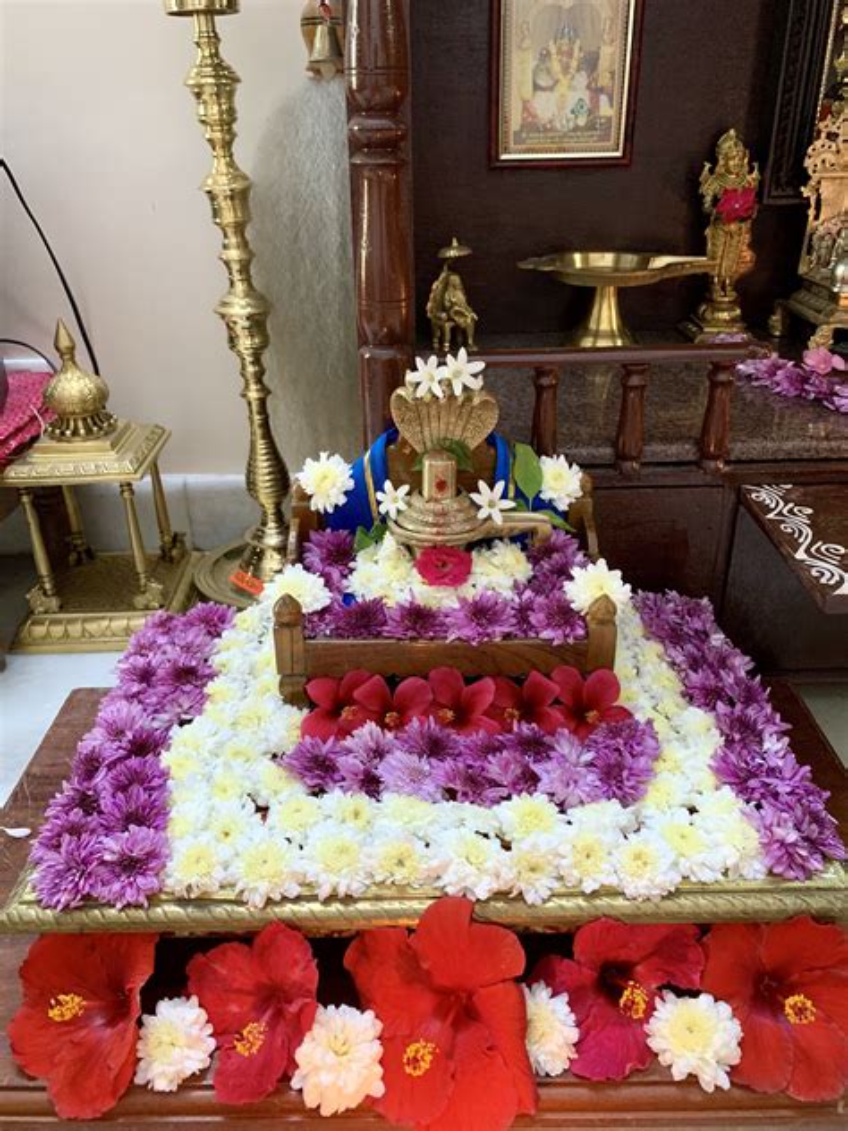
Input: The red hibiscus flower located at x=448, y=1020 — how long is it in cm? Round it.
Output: 13
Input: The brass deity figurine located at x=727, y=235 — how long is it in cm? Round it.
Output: 19
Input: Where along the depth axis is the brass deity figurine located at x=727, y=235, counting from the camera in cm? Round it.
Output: 136
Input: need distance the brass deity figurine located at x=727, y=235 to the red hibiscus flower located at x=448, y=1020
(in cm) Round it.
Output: 80
